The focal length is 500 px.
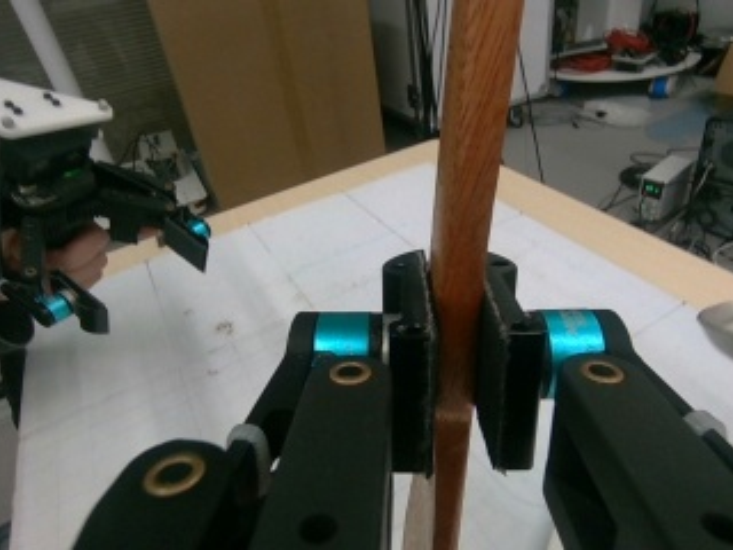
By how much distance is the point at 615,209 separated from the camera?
5.722 ft

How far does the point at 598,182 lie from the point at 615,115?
0.722m

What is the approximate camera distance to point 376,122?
211.4cm

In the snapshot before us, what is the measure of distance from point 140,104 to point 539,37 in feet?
6.433

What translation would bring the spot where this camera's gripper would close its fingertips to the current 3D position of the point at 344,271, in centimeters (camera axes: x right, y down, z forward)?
(-3.7, -1.2, 39.9)

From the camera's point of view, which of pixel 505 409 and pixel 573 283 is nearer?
pixel 505 409

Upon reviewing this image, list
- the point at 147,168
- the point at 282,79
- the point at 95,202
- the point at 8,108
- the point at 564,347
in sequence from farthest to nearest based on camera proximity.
the point at 147,168, the point at 282,79, the point at 95,202, the point at 8,108, the point at 564,347

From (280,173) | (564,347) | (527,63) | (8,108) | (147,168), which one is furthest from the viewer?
(527,63)

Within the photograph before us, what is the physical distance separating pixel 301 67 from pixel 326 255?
154.4 centimetres

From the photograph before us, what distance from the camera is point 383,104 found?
2.531 metres

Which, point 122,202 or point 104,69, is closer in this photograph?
point 122,202

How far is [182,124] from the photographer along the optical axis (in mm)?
2562

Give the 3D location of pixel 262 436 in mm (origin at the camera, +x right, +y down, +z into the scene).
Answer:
(-14, 21, 67)

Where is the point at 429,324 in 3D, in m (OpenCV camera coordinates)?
(0.010, 0.008, 0.079)

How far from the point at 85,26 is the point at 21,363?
2.273 metres

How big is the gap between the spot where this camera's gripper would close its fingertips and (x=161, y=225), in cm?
29.3

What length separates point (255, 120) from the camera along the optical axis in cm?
190.2

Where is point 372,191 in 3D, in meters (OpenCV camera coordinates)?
(0.008, -0.109, 0.651)

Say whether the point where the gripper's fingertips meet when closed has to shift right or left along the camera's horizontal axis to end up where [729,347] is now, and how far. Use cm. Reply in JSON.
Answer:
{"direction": "right", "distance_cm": 12.3}

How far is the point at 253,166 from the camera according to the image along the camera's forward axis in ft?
6.501

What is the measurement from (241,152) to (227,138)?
72 millimetres

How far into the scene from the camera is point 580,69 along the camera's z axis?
8.656 feet

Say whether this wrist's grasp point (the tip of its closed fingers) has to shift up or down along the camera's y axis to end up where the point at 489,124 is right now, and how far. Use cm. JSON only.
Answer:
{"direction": "up", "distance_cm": 3.2}

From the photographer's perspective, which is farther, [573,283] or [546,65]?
[546,65]

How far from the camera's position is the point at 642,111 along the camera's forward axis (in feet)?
7.997

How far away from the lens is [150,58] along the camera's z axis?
2.377 metres

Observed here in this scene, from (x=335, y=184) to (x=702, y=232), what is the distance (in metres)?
1.388
